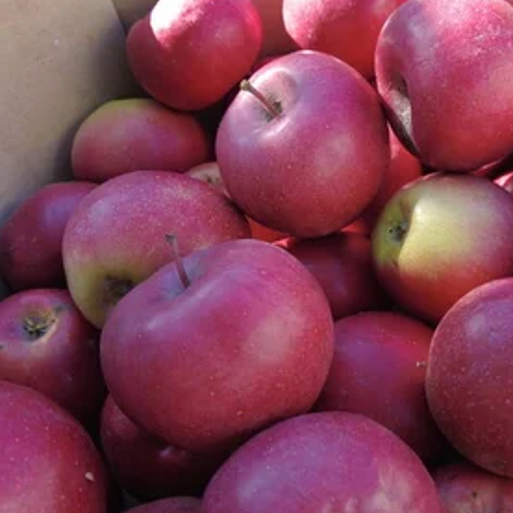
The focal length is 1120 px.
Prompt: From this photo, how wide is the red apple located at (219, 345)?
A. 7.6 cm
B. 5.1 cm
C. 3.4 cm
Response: A

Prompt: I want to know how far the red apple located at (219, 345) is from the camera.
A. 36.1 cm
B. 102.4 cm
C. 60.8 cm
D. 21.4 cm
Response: A

